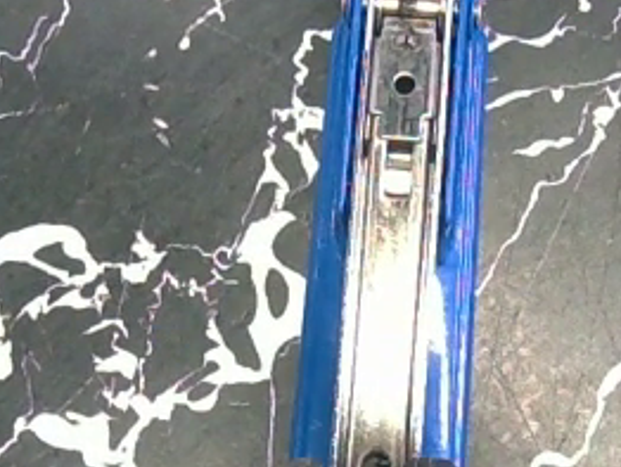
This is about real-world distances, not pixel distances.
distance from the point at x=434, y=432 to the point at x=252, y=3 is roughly 99 millimetres
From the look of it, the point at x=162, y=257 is 199 millimetres from the camera.
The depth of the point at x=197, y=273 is 198 millimetres.
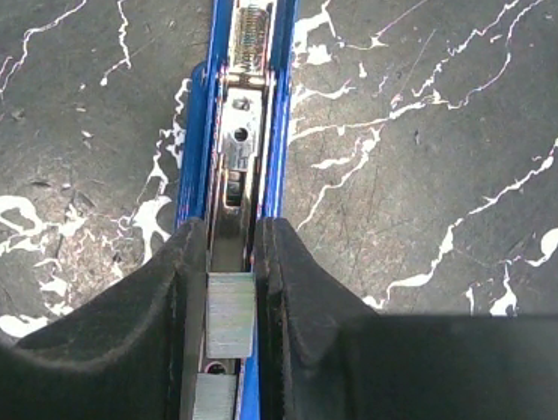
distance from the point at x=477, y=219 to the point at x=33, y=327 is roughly 153 millimetres
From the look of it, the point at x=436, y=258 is 206 millimetres from the camera.
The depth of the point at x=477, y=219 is 206 millimetres.
